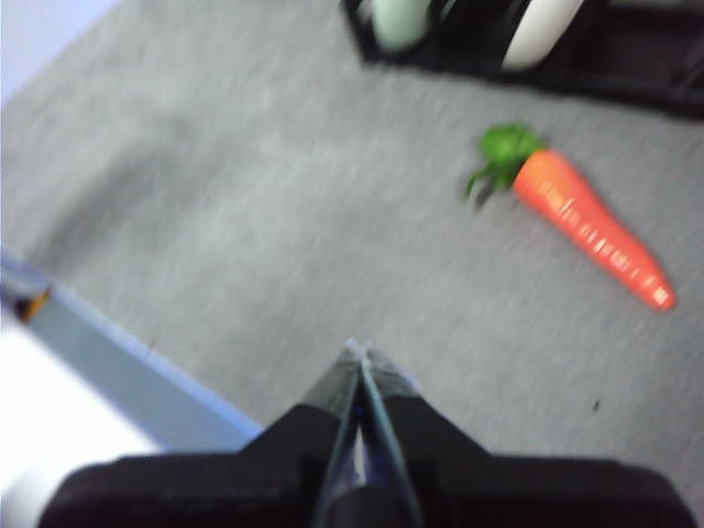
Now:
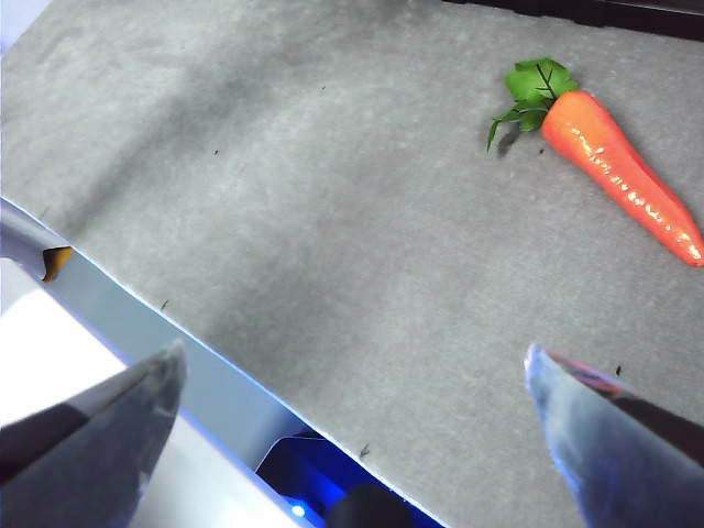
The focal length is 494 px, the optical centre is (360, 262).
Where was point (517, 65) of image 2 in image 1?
[490, 129]
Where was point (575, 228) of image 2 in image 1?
[549, 273]
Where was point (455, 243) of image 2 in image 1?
[439, 287]
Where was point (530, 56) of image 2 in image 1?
[501, 123]
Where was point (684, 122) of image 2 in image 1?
[641, 181]
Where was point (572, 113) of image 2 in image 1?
[541, 171]
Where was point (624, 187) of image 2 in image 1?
[592, 236]
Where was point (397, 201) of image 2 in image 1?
[383, 249]
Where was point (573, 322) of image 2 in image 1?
[551, 361]
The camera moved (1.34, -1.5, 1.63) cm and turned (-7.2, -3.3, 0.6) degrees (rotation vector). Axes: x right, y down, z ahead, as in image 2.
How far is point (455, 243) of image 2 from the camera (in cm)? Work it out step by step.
Match in image 1: (439, 287)
Lens distortion: small
Without the rotation = (439, 287) rotated by (7.2, 3.3, -0.6) degrees = (469, 224)
Disparity in y = 224 - 243 = -19 px
Pixels from centre = 224 - 262 = -38 px
Depth = (focal length × move down - pixels from centre × move ahead) / disparity = (494 × (-1.5) - (-38) × 1.63) / (-19) = (-741 - (-61.94)) / (-19) = -679.06 / (-19) = 35.7 cm
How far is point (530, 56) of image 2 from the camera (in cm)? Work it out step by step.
Match in image 1: (501, 123)
Lens distortion: small
Without the rotation = (501, 123) rotated by (7.2, 3.3, -0.6) degrees = (538, 48)
Disparity in x = 538 - 530 = 8 px, too small to triangulate
Depth ≈ 40.9 cm
